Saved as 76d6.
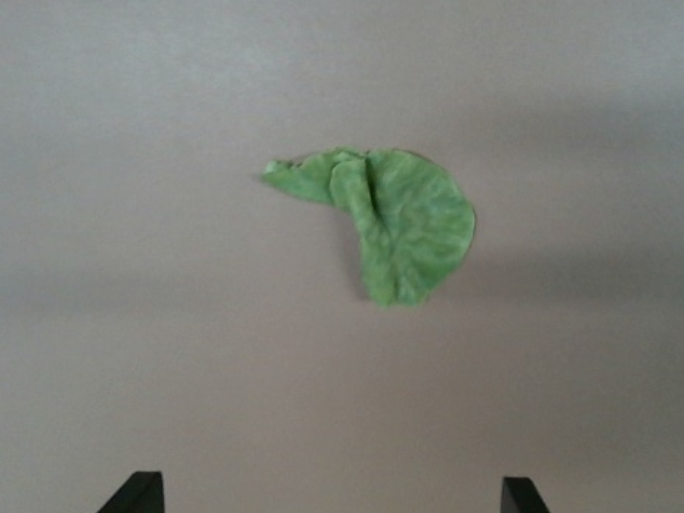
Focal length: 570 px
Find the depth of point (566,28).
Approx. 0.35 m
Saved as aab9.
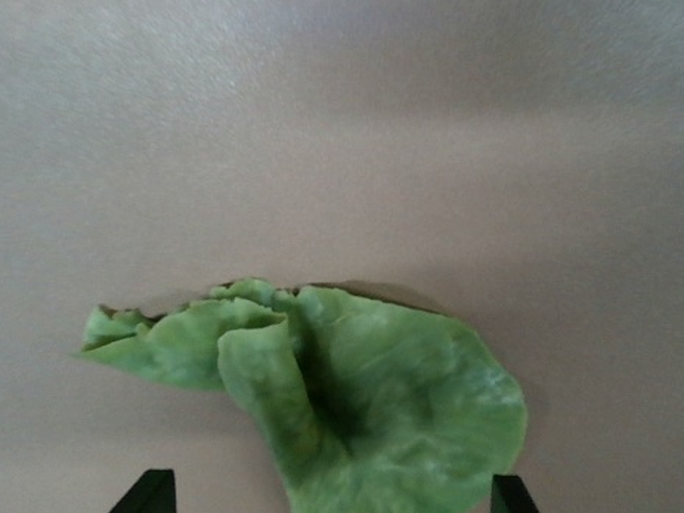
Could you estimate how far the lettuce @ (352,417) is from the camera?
Approx. 0.18 m
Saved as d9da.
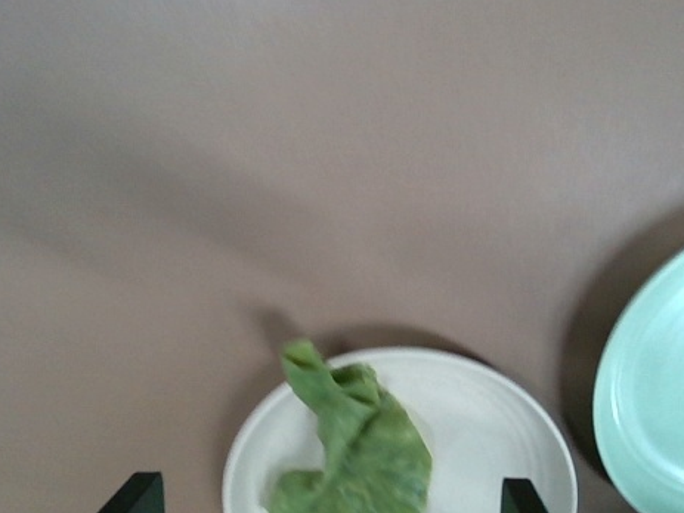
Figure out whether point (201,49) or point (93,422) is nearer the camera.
Point (201,49)
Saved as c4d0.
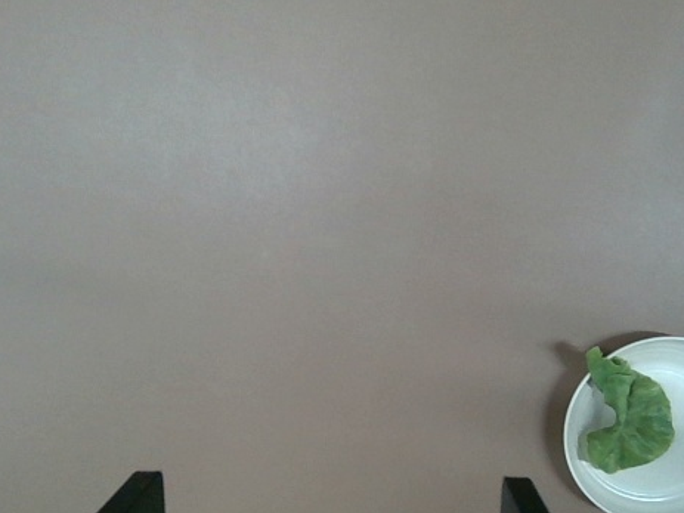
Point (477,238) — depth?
Approx. 0.57 m
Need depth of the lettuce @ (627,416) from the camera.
Approx. 0.55 m
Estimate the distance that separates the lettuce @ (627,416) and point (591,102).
Approx. 0.31 m
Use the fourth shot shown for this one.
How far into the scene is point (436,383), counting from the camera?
Approx. 0.58 m
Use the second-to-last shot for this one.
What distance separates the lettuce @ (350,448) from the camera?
Approx. 0.30 m
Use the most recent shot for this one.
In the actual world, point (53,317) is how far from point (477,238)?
Approx. 0.46 m
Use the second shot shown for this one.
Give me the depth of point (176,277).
Approx. 0.18 m
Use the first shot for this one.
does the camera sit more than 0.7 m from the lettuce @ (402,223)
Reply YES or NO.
NO
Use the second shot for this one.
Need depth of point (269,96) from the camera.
Approx. 0.16 m
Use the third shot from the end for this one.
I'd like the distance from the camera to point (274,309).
Approx. 0.18 m
